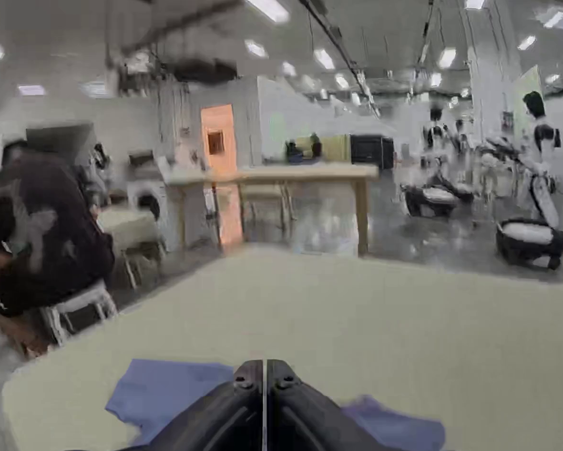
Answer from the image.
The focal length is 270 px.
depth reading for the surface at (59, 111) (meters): 4.67
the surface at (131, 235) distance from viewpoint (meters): 1.58
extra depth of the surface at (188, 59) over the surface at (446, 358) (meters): 4.91
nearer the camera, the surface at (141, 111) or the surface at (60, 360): surface at (60, 360)
